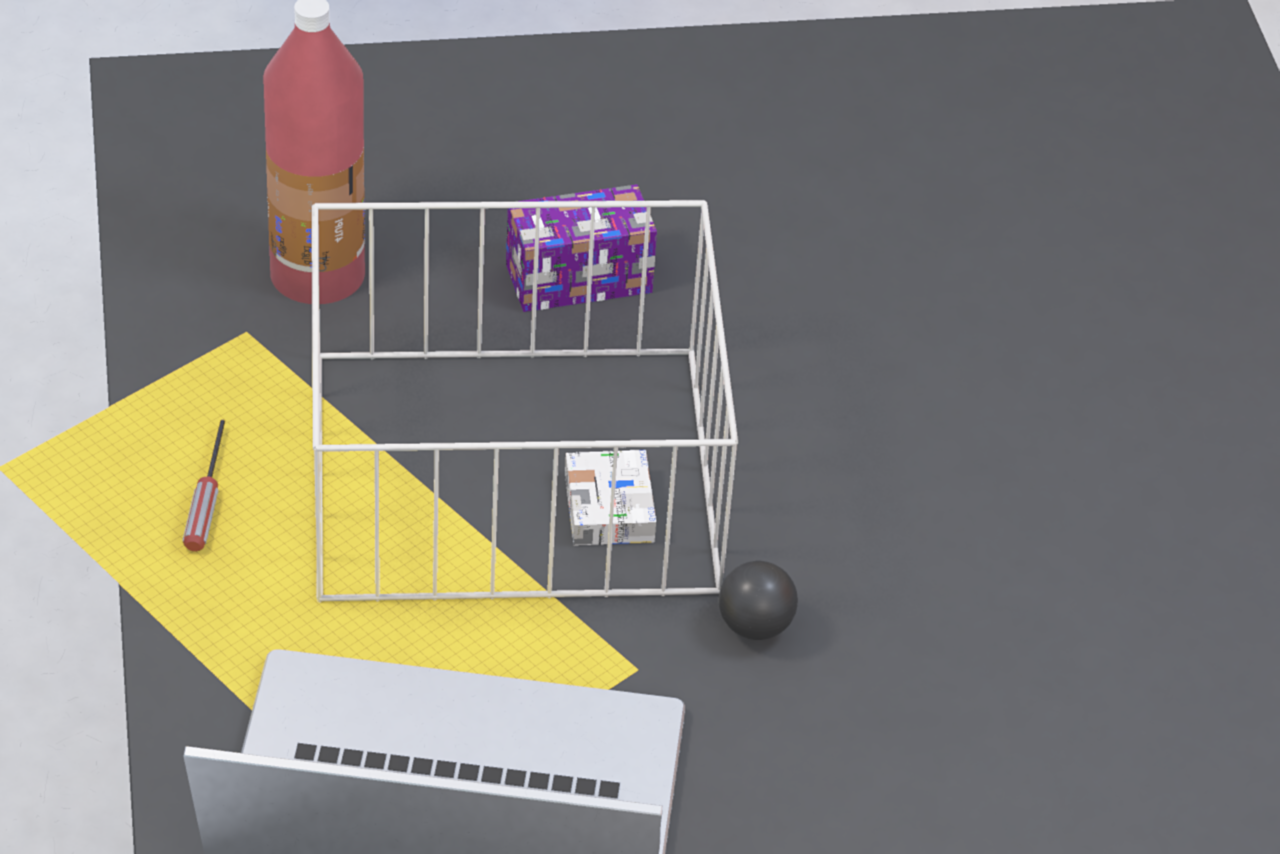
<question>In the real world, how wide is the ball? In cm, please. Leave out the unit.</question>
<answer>7</answer>
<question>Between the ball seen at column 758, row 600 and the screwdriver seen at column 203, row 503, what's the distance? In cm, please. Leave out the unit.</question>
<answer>49</answer>
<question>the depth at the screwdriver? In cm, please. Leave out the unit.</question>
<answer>289</answer>
